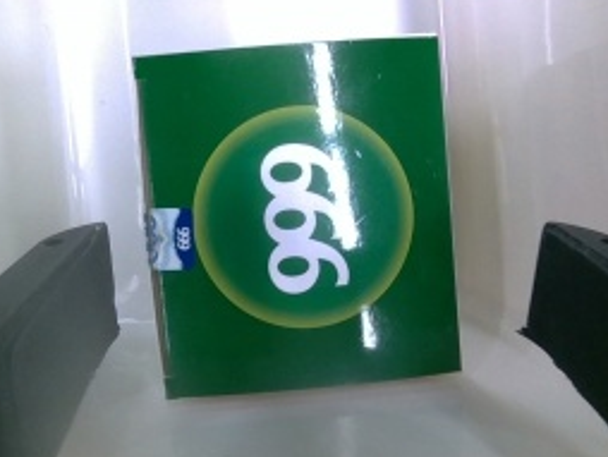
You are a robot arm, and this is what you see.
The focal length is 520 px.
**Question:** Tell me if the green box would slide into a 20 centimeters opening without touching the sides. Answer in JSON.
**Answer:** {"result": true}

